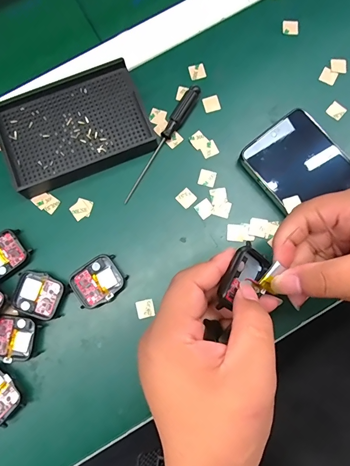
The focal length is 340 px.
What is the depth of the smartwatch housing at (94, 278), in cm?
30.4
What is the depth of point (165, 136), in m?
0.32
